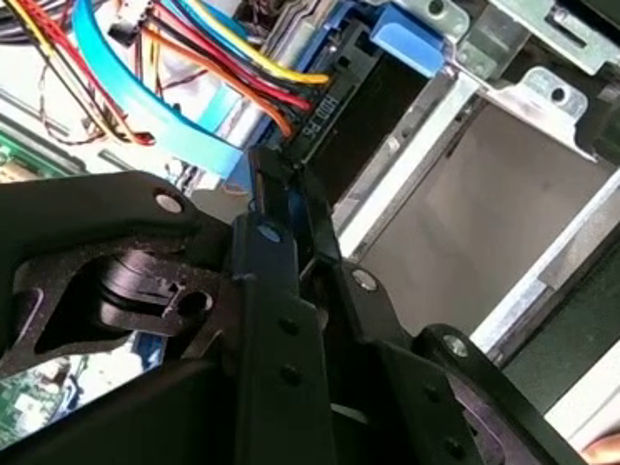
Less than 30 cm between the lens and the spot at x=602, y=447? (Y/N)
N.
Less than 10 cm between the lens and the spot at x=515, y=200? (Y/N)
N.
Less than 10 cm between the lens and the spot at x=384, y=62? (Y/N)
N.
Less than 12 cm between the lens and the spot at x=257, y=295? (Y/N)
Y.
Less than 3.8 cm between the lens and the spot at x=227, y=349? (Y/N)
N.
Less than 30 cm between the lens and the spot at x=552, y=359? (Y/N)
Y.
